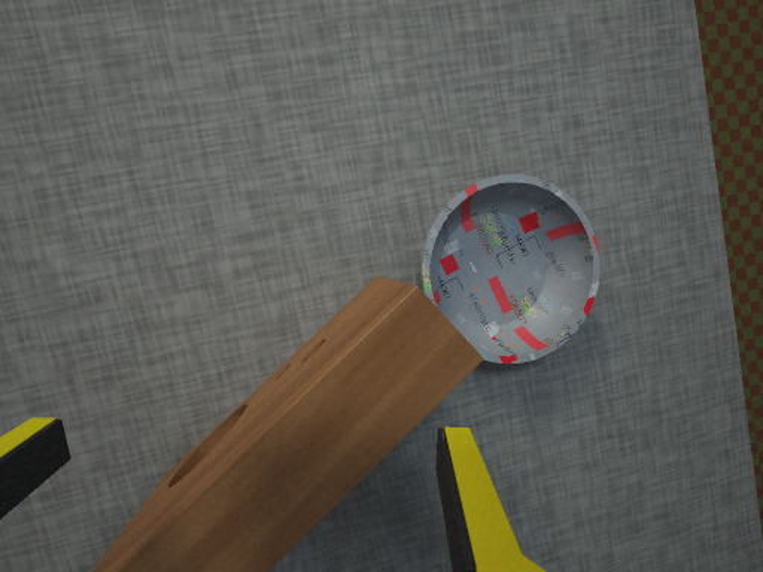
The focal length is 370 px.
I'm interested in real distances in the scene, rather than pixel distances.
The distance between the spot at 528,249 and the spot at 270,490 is 20cm.
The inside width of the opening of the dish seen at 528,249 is 10cm.
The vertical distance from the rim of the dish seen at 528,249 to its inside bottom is 3cm.
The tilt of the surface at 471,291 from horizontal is 0 degrees.
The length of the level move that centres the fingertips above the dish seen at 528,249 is 14cm.
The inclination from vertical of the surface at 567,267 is 35 degrees.
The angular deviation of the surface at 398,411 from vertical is 90 degrees.
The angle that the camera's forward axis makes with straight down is 9 degrees.
